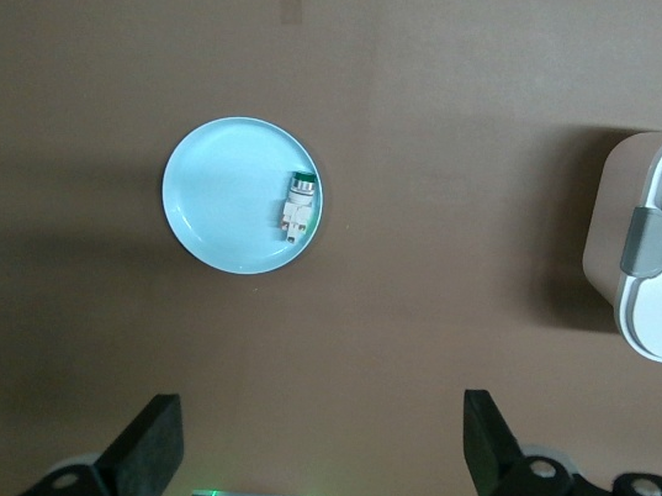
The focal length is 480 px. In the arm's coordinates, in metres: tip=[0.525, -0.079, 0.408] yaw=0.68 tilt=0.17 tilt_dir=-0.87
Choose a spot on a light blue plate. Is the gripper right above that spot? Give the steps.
Light blue plate: at (229, 170)
Spot straight below the gripper: (345, 185)
Offset right in the picture ≈ -0.135 m
Offset up in the picture ≈ 0.021 m
Picture right, in the arm's axes = (cos(yaw), sin(yaw)) = (cos(0.68), sin(0.68)) = (0.778, 0.629)
Picture up, in the arm's axes = (-sin(yaw), cos(yaw)) = (-0.629, 0.778)
Move = offset right * picture right + offset up * picture up = -0.135 * (0.778, 0.629) + 0.021 * (-0.629, 0.778) = (-0.118, -0.069) m
New position = tip + move = (0.525, -0.079) + (-0.118, -0.069) = (0.407, -0.148) m
Distance to move = sqrt((-0.118)^2 + (-0.069)^2) = 0.137 m
Lined up (within 0.02 m)? 0.137 >= 0.02, so no
